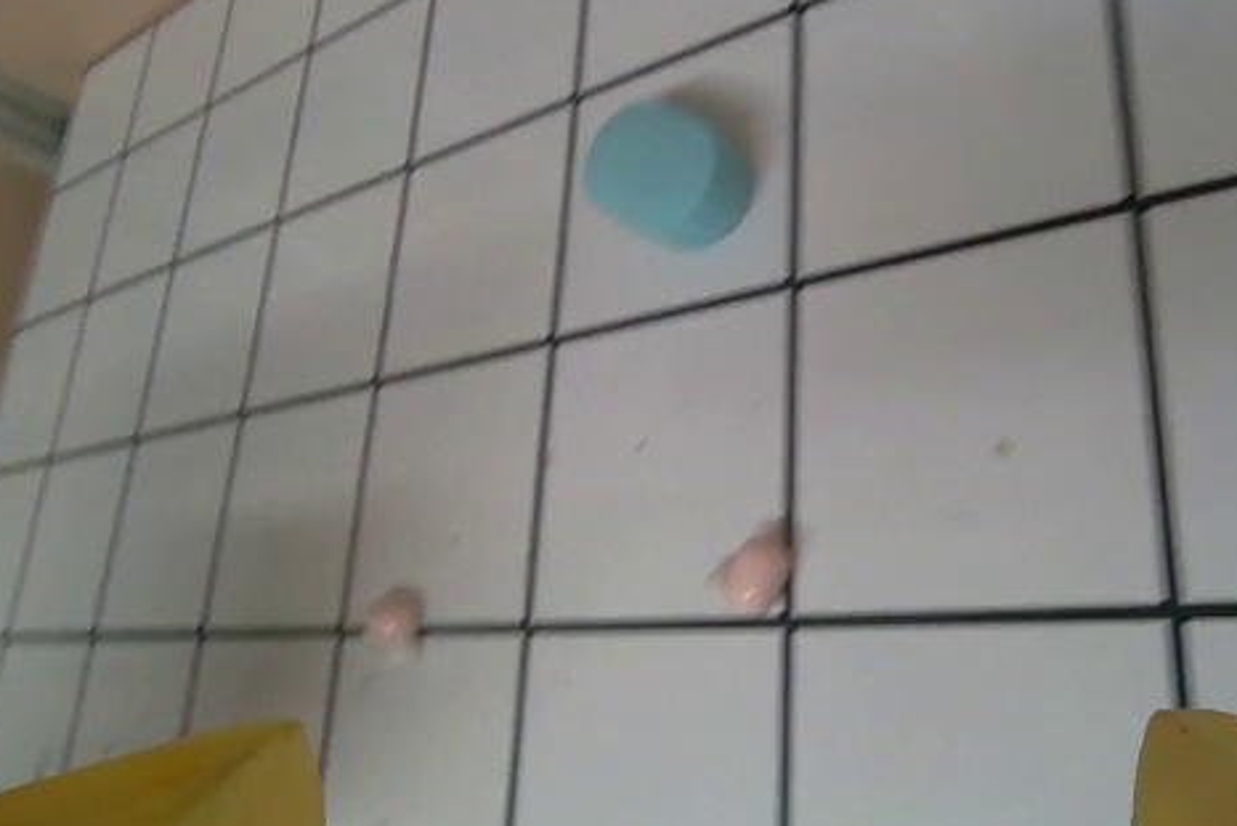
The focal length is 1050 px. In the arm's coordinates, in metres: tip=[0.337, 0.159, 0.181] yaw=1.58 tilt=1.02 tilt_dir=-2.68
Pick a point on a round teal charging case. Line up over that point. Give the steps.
Round teal charging case: at (664, 173)
Where the gripper would land: (1196, 802)
Error right in the picture ≈ -0.116 m
Error up in the picture ≈ 0.188 m
Picture right, in the arm's axes = (cos(yaw), sin(yaw)) = (cos(1.58), sin(1.58)) = (-0.009, 1.000)
Picture up, in the arm's axes = (-sin(yaw), cos(yaw)) = (-1.000, -0.009)
Move = error right × picture right + error up × picture up = -0.116 × (-0.009, 1.000) + 0.188 × (-1.000, -0.009) = (-0.187, -0.118) m
New position = tip + move = (0.337, 0.159) + (-0.187, -0.118) = (0.150, 0.041) m
Distance to move = √((-0.187)² + (-0.118)²) = 0.221 m
Already lined up (within 0.02 m)? 0.221 ≥ 0.02, so no
